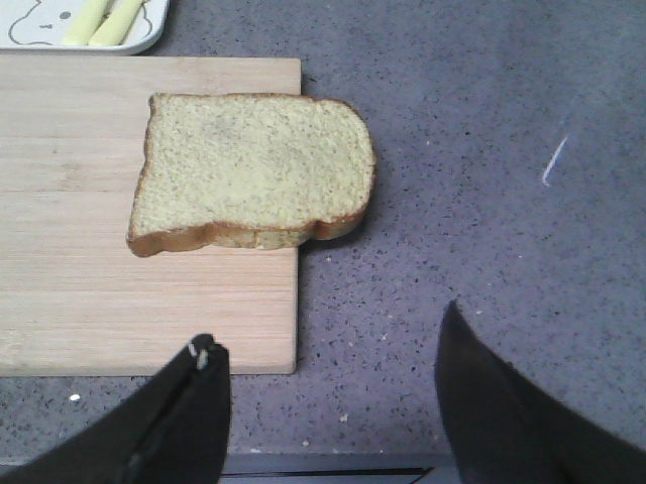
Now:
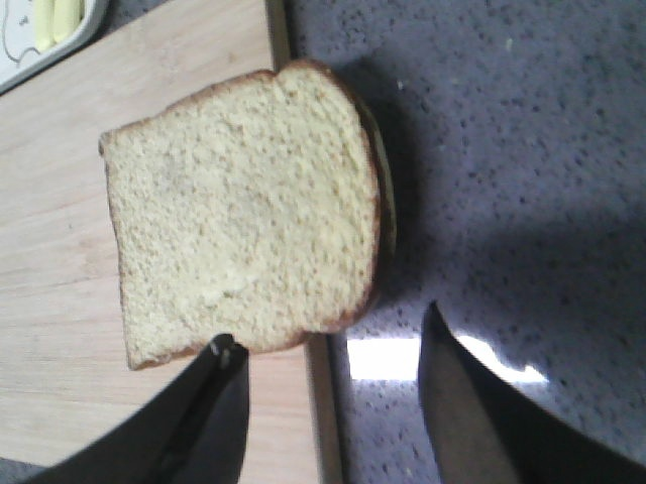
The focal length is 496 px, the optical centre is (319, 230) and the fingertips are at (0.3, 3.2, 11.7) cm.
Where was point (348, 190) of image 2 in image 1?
[357, 159]
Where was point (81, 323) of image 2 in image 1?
[33, 223]
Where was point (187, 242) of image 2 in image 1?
[225, 163]
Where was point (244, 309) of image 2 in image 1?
[270, 205]
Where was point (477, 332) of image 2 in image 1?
[404, 263]
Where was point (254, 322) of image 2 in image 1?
[278, 213]
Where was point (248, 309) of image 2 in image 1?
[274, 205]
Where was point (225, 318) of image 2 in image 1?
[251, 209]
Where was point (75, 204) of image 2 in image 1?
[68, 138]
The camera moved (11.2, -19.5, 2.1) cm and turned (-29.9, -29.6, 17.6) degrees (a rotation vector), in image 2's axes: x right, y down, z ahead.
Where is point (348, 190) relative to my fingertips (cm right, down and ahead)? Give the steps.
In image 1: (357, 159)
Lens distortion: small
With the camera's turn undone = (357, 159) rotated by (29.9, 29.6, -17.6) degrees = (621, -286)
Shift in y = -286 - 190 = -476 px
Pixels from centre = -286 - 230 = -516 px
Depth = (focal length · move down - pixels from centre · move ahead) / shift = (496 · (-19.5) - (-516) · 2.1) / (-476) = (-9672 - (-1083.6)) / (-476) = -8588.4 / (-476) = 18.0 cm
Right of the camera = (x - centre x) · depth / focal length = (348 - 319) · 18.0 / 496 = 1.1 cm
Down from the camera = (y - centre y) · depth / focal length = (190 - 230) · 18.0 / 496 = -1.5 cm
From the fingertips = (right, down, depth) - fingertips = (1.1, -1.5, 18.0) - (0.3, 3.2, 11.7) = (0.8, -4.7, 6.3) cm
Would the fingertips close on that exact spot? no
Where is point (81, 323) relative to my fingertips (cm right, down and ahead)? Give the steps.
In image 1: (33, 223)
Lens distortion: small
With the camera's turn undone = (33, 223) rotated by (29.9, 29.6, -17.6) degrees = (274, 8)
Shift in y = 8 - 323 = -315 px
Pixels from centre = 8 - 230 = -222 px
Depth = (focal length · move down - pixels from centre · move ahead) / shift = (496 · (-19.5) - (-222) · 2.1) / (-315) = (-9672 - (-466.2)) / (-315) = -9205.8 / (-315) = 29.2 cm
Right of the camera = (x - centre x) · depth / focal length = (81 - 319) · 29.2 / 496 = -14.0 cm
Down from the camera = (y - centre y) · depth / focal length = (323 - 230) · 29.2 / 496 = 5.5 cm
From the fingertips = (right, down, depth) - fingertips = (-14.0, 5.5, 29.2) - (0.3, 3.2, 11.7) = (-14.3, 2.3, 17.5) cm
Would the fingertips close on that exact spot? no
